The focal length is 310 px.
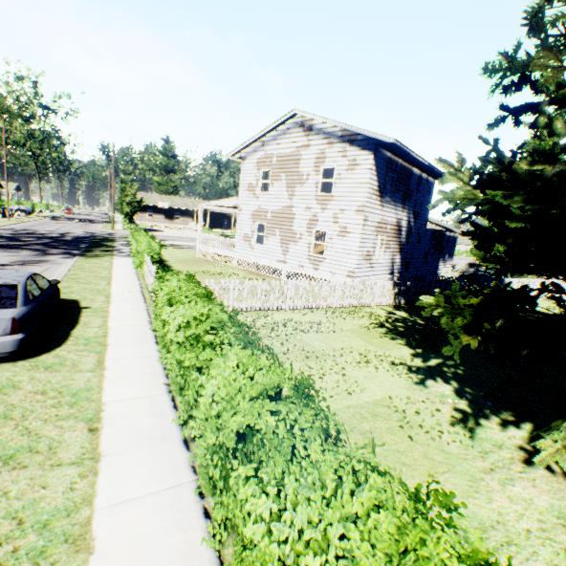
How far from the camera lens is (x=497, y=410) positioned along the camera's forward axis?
22.4 ft

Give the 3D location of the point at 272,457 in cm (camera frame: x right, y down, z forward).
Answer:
(-8, 148, 262)

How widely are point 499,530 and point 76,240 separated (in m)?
33.8

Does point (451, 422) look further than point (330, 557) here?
Yes

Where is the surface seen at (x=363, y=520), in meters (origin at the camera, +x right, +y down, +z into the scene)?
(0.53, 1.57, 2.03)

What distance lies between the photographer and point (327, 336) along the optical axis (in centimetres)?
1038

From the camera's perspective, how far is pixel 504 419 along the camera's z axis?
652cm

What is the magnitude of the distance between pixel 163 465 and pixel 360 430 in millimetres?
3379

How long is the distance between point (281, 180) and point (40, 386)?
1680 centimetres

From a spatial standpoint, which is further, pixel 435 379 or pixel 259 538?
pixel 435 379

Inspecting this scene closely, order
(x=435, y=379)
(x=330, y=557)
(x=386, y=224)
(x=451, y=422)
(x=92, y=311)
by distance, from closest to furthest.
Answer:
(x=330, y=557), (x=451, y=422), (x=435, y=379), (x=92, y=311), (x=386, y=224)

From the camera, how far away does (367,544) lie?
5.73 feet

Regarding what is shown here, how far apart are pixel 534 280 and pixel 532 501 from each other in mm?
23551

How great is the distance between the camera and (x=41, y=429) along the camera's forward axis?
4.65 metres

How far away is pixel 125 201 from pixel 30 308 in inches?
1713

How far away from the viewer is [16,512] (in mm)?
3401

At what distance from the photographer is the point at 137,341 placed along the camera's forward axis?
8077mm

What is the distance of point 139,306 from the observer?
36.1ft

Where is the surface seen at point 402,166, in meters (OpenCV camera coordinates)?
(7.17, -6.97, 18.21)

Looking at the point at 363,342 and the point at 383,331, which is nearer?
the point at 363,342

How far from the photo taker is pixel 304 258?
61.4 ft

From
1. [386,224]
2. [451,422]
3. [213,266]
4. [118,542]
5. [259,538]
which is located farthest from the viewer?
[213,266]

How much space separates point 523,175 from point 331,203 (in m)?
10.9
